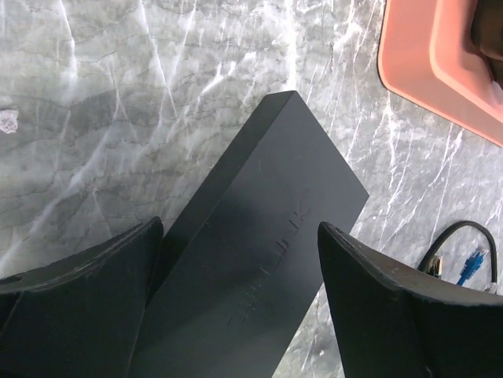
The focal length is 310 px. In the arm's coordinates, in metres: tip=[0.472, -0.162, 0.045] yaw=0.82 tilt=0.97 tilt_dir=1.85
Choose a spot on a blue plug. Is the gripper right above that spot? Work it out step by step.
Blue plug: pixel (474, 261)
Spot straight below the gripper: (236, 226)
Gap right in the image ≈ 0.341 m
Gap up in the image ≈ -0.081 m
Image right, in the arm's axes = (cos(yaw), sin(yaw)) = (cos(0.82), sin(0.82)) = (0.682, 0.731)
Image up, in the arm's axes = (-sin(yaw), cos(yaw)) = (-0.731, 0.682)
Move = gap right × image right + gap up × image up = 0.341 × (0.682, 0.731) + (-0.081) × (-0.731, 0.682) = (0.292, 0.194) m
Goal = tip + move = (0.472, -0.162) + (0.292, 0.194) = (0.764, 0.032) m
Distance to move = √(0.292² + 0.194²) = 0.351 m
Lined up (within 0.02 m)? 0.351 ≥ 0.02, so no
